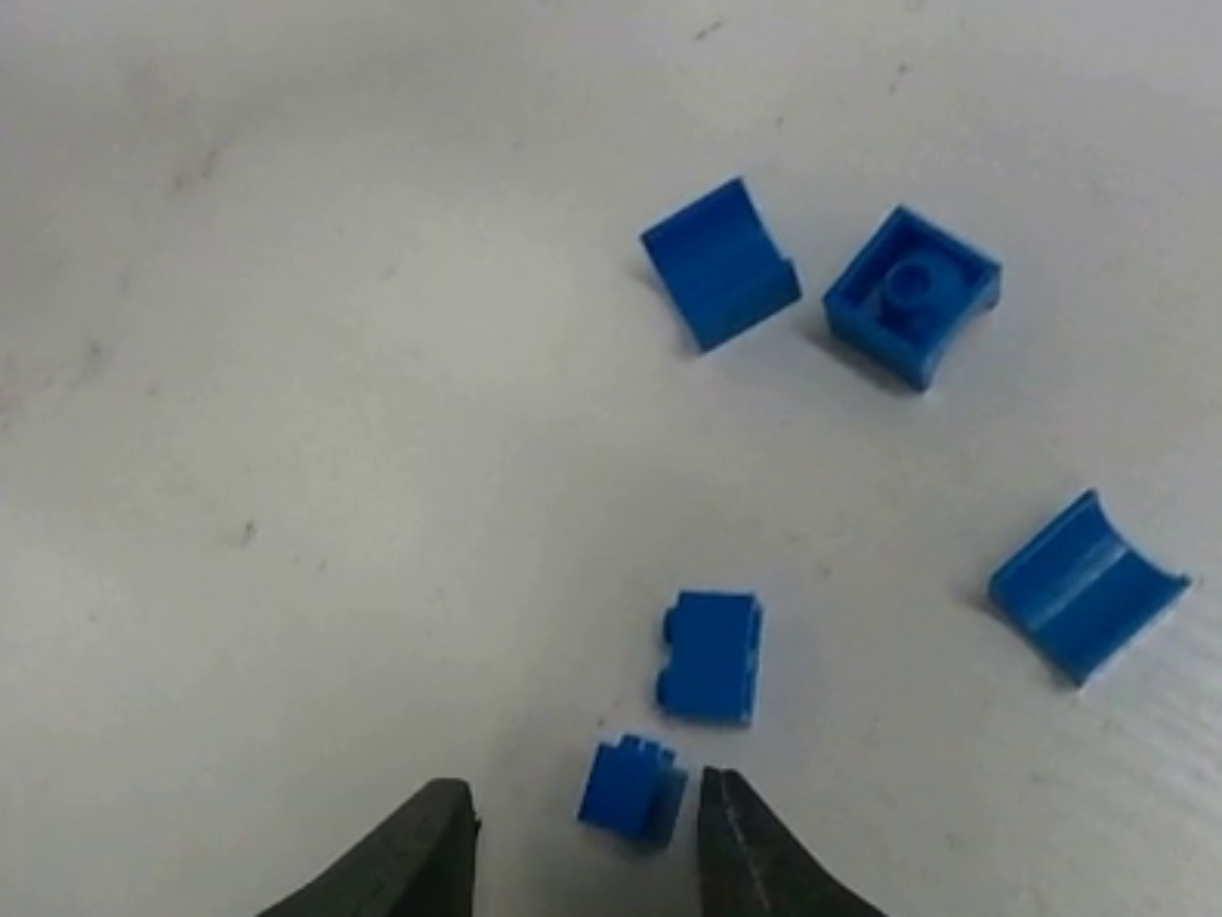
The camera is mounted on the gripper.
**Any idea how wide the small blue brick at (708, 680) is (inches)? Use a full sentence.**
The real width of the small blue brick at (708, 680) is roughly 0.4 in.

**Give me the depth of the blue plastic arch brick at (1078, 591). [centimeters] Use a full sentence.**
The range from the camera to the blue plastic arch brick at (1078, 591) is 14.1 cm.

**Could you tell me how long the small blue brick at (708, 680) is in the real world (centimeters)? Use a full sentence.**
Tip to tip, the small blue brick at (708, 680) measures about 1.6 cm.

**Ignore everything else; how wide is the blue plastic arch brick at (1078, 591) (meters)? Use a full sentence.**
Width-wise, the blue plastic arch brick at (1078, 591) comes in at 0.015 m.

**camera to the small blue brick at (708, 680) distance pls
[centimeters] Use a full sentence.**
The small blue brick at (708, 680) is at a depth of 15.2 cm.

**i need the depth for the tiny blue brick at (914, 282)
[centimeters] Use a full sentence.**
The camera is separated from the tiny blue brick at (914, 282) by 15.3 cm.

